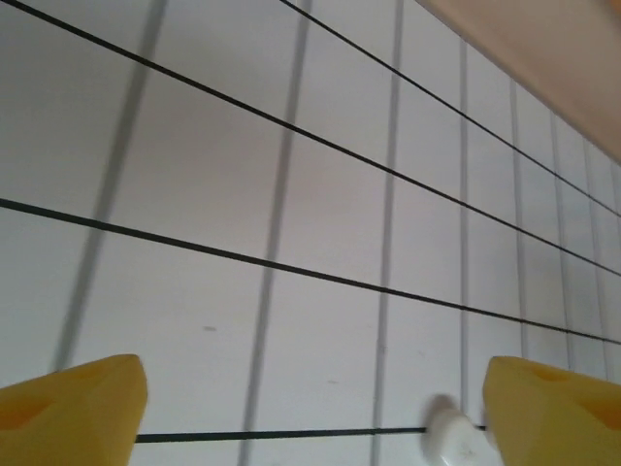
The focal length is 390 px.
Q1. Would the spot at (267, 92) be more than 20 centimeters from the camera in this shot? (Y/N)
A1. Y

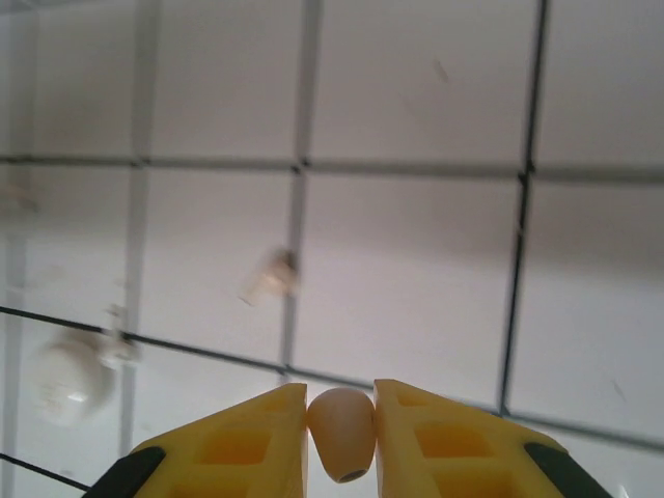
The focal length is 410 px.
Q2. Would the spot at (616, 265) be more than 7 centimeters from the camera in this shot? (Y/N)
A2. Y

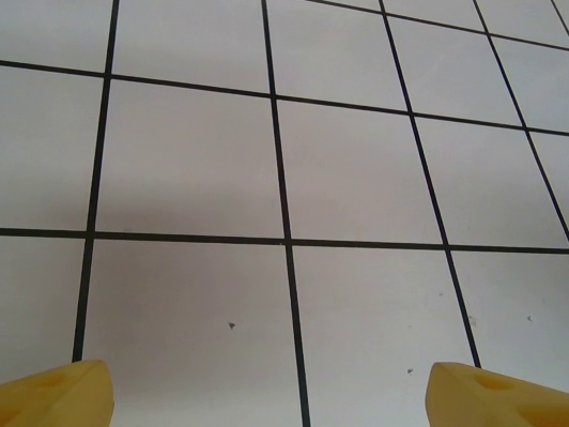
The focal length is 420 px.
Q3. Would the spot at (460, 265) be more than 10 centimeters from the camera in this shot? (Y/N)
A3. Y

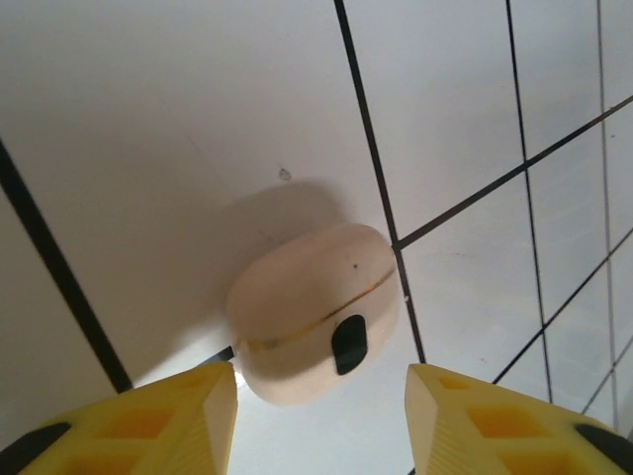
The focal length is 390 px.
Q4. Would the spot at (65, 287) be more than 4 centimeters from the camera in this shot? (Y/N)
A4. Y

